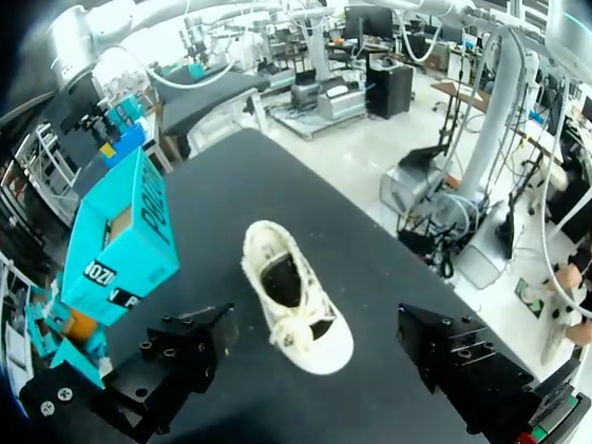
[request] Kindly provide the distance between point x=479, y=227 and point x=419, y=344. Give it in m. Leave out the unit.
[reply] 1.079
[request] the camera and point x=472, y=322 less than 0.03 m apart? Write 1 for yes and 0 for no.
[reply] 0
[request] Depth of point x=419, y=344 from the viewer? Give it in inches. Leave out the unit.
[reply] 2.9
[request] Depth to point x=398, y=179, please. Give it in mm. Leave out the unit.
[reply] 1030
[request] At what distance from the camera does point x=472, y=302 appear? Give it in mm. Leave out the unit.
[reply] 825
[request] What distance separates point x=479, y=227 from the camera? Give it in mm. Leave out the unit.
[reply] 788
